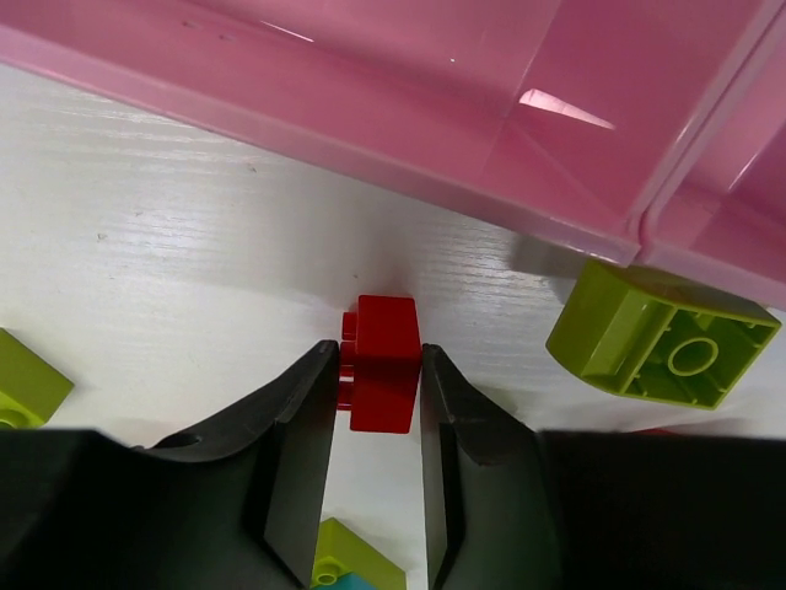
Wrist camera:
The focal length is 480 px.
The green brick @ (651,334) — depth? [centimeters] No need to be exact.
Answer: Roughly 12 cm.
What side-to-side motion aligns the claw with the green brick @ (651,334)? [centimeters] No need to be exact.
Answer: Right 7 cm.
